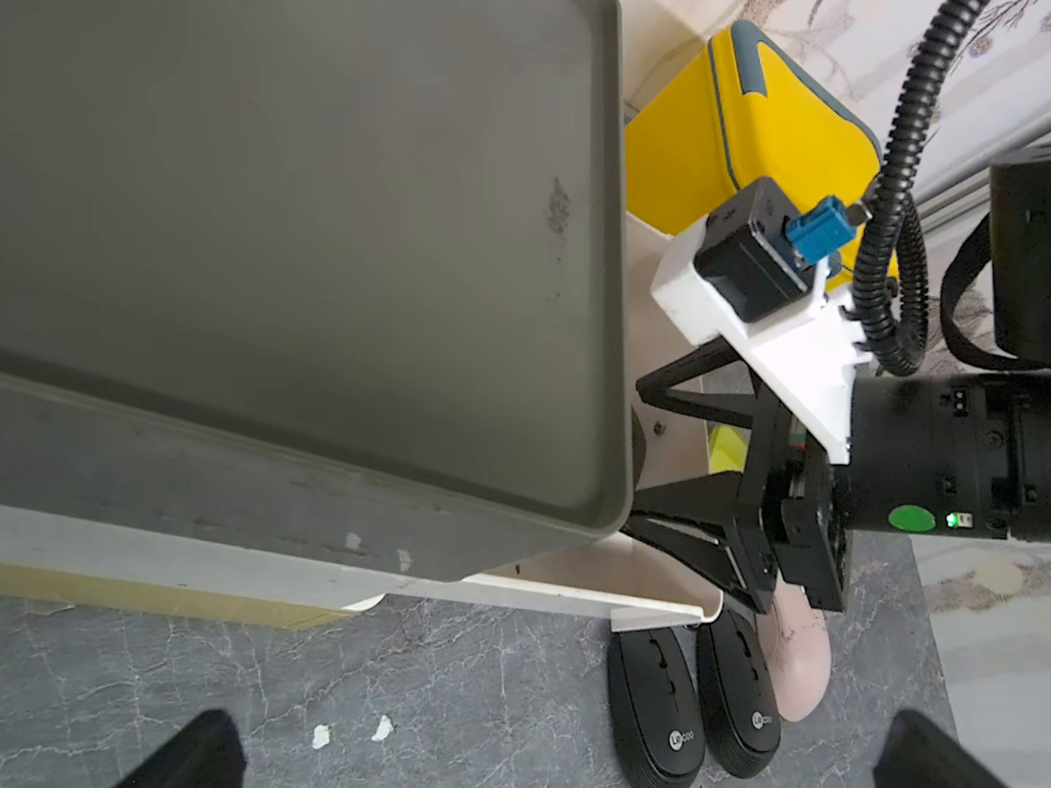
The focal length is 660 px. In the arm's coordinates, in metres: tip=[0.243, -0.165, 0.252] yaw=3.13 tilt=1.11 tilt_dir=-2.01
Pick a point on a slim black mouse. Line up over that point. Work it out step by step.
Slim black mouse: pixel (651, 684)
Where the gripper would land: (426, 745)
Offset right in the image ≈ 0.254 m
Offset up in the image ≈ 0.029 m
Image right, in the arm's axes = (cos(yaw), sin(yaw)) = (cos(3.13), sin(3.13)) = (-1.000, 0.012)
Image up, in the arm's axes = (-sin(yaw), cos(yaw)) = (-0.012, -1.000)
Move = offset right × image right + offset up × image up = 0.254 × (-1.000, 0.012) + 0.029 × (-0.012, -1.000) = (-0.254, -0.026) m
Goal = tip + move = (0.243, -0.165) + (-0.254, -0.026) = (-0.011, -0.191) m
Distance to move = √((-0.254)² + (-0.026)²) = 0.255 m
Lined up already (within 0.02 m)? 0.255 ≥ 0.02, so no
